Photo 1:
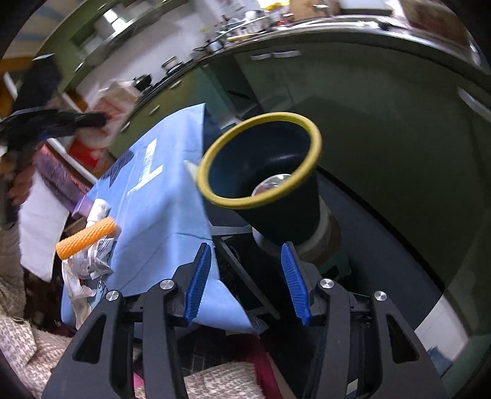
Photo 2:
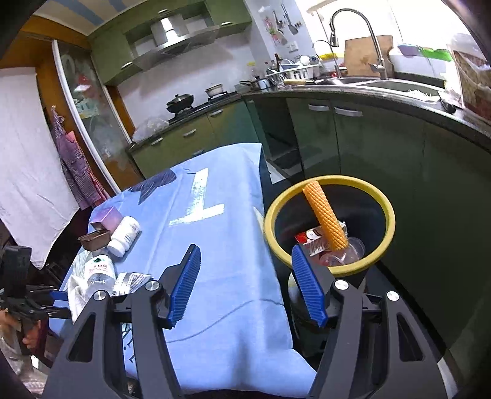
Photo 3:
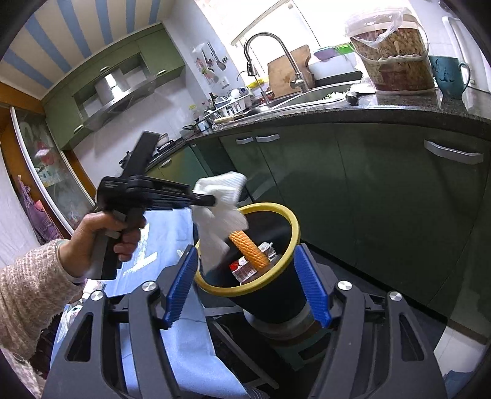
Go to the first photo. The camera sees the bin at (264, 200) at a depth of two hundred sixty-seven millimetres.
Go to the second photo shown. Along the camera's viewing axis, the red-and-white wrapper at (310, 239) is three hundred seventy-nine millimetres out.
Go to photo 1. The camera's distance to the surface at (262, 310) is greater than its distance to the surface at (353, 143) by one hundred seventy-four millimetres.
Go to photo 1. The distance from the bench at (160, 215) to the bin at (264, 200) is one hundred fifty-eight millimetres.
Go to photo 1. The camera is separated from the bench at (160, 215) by two hundred sixty-eight millimetres.
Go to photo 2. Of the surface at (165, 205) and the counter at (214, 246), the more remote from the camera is the surface at (165, 205).
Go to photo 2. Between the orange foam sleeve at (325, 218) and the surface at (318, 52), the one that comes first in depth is the orange foam sleeve at (325, 218).
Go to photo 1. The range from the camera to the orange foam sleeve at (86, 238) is two hundred forty-six millimetres.
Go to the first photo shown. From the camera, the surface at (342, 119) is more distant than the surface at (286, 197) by two hundred forty-one millimetres.
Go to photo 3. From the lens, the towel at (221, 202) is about three hundred eight millimetres away.
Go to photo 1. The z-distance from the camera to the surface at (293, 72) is five hundred fifty-one millimetres.
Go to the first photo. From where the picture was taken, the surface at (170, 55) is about one thousand five hundred eighty-one millimetres away.
